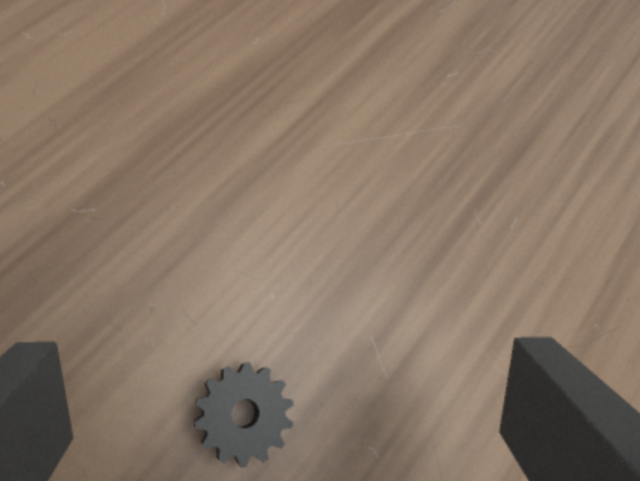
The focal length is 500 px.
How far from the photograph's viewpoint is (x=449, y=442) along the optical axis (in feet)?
0.48

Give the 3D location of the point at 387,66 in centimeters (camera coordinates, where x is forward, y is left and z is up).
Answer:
(18.1, -2.3, 6.1)

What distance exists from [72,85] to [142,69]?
2.1 centimetres

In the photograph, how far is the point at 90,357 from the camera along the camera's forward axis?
127 millimetres

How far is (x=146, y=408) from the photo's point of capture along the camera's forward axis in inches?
5.01

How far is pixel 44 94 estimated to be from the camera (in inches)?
5.65

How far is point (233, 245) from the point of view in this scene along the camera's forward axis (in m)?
0.15

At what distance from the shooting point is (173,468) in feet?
0.41

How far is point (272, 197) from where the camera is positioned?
0.15m

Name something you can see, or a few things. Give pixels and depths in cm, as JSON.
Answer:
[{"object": "gear", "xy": [263, 414], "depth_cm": 12.6}]

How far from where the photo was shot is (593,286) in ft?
0.58

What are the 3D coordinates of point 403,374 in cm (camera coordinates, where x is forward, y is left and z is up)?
(14.9, -2.5, -4.0)
